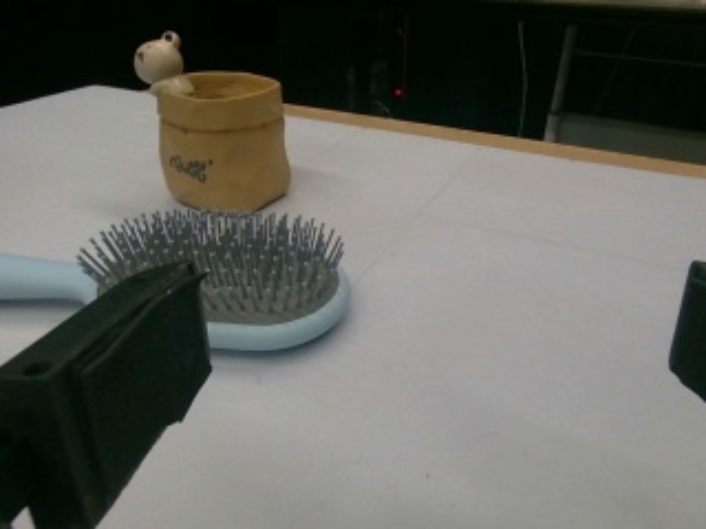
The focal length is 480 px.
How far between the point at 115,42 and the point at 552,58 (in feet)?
4.16

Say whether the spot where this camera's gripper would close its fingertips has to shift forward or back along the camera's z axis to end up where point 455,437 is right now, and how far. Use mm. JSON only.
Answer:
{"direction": "forward", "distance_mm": 63}

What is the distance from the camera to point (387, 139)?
0.45 m

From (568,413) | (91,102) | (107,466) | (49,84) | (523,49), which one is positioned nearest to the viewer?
(107,466)

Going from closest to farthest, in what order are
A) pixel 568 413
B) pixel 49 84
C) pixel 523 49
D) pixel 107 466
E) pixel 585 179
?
1. pixel 107 466
2. pixel 568 413
3. pixel 585 179
4. pixel 49 84
5. pixel 523 49

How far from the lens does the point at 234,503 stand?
0.16 metres

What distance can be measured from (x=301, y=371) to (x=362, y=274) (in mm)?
76

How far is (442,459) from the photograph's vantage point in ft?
0.55

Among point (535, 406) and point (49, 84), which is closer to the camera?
point (535, 406)

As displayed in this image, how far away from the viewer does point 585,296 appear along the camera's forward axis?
24.1 centimetres

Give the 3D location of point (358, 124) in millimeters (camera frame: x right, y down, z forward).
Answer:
(7, -144, 494)

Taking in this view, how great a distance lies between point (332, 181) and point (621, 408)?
25.5 cm

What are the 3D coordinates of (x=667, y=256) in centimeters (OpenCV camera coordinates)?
(19.0, -0.5, 27.1)

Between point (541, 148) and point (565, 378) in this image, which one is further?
point (541, 148)

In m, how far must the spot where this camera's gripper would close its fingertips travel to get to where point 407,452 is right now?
0.09

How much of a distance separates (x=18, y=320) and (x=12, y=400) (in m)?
0.22

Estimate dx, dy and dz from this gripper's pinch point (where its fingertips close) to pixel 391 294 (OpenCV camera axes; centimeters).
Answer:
(0.1, 0.9, 13.9)

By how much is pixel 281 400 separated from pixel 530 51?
5.351 feet

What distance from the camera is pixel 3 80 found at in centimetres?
111.1

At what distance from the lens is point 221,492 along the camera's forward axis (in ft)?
0.53

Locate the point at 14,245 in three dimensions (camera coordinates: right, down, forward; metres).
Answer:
(-0.199, -0.011, 0.303)

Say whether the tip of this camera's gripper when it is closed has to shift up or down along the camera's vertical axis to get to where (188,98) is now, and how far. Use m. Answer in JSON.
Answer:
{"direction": "up", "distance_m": 0.104}

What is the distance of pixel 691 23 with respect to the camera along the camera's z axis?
0.92 meters

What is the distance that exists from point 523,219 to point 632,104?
4.864 ft

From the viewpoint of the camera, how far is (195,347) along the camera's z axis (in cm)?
8.7

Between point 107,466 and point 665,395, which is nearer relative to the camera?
point 107,466

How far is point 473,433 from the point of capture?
0.17 m
